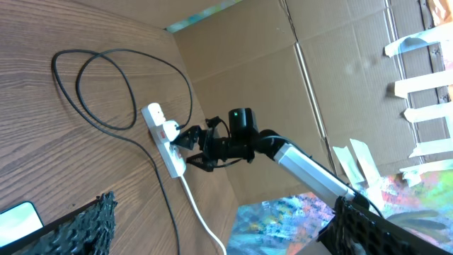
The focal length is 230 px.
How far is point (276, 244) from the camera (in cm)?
108.3
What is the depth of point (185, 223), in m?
0.61
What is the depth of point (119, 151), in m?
0.47
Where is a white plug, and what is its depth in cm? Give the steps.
Location: (164, 132)
Edge pixels: (152, 103), (184, 171)
Span in the image = √((184 - 152)² + (171 - 103)²) = 75 px
Physical span ≈ 20.2 cm
Distance from the camera = focal length × physical span / span in the image = 230 × 20.2 / 75 = 61.9 cm
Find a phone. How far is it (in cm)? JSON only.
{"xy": [21, 222], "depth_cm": 27.9}
